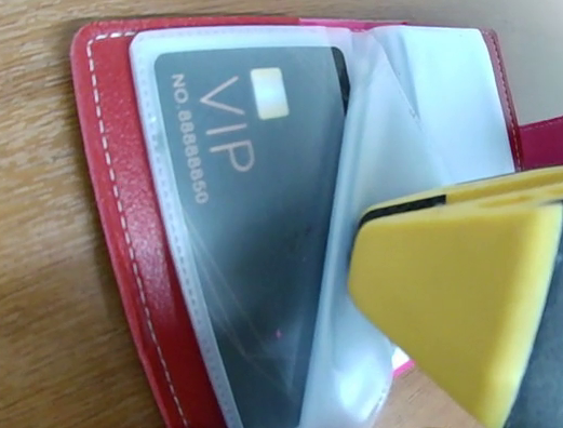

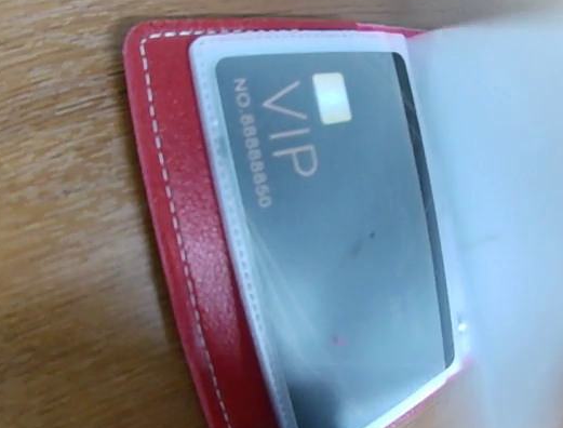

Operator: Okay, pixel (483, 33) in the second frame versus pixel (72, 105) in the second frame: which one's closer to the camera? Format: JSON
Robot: {"answer": "pixel (72, 105) in the second frame"}
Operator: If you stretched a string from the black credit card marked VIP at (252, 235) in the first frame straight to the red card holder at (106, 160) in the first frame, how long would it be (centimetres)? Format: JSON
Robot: {"answer_cm": 3}
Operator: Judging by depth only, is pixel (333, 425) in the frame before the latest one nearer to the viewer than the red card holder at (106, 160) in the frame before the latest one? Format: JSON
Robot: {"answer": false}
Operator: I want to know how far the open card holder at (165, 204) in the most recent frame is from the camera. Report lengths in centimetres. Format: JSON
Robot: {"answer_cm": 8}
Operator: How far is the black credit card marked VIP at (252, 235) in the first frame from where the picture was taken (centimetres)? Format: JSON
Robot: {"answer_cm": 10}
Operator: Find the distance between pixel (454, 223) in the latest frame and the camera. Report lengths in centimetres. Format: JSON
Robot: {"answer_cm": 12}
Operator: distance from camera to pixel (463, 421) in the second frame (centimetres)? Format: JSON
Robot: {"answer_cm": 13}
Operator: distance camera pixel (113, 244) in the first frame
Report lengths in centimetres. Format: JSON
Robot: {"answer_cm": 8}
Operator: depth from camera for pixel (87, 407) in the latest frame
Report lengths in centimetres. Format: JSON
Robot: {"answer_cm": 7}
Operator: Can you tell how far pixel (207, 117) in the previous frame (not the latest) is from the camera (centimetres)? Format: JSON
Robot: {"answer_cm": 9}
